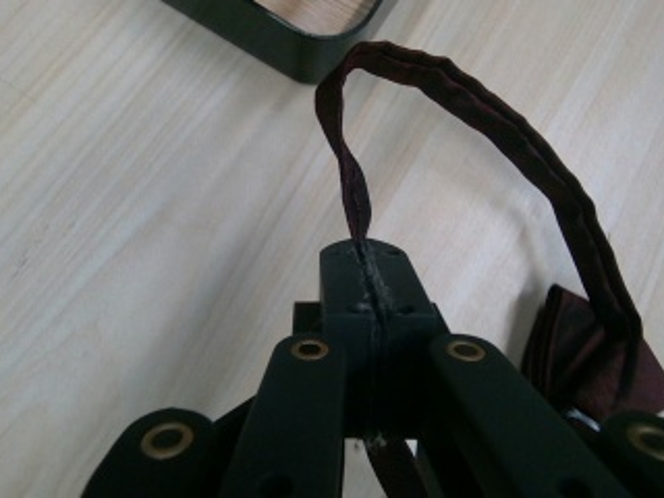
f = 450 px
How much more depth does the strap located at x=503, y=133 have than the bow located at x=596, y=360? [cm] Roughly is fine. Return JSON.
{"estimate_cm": 3}
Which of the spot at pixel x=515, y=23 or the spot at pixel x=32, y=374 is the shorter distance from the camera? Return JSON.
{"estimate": "spot at pixel x=32, y=374"}
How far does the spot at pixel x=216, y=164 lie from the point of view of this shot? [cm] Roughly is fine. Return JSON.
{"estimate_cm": 17}
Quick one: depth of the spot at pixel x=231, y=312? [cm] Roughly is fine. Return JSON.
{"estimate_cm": 16}
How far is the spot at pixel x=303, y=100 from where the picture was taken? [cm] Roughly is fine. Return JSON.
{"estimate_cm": 18}
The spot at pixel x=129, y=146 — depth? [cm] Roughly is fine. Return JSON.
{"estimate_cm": 16}
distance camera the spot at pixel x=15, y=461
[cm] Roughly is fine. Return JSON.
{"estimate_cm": 14}
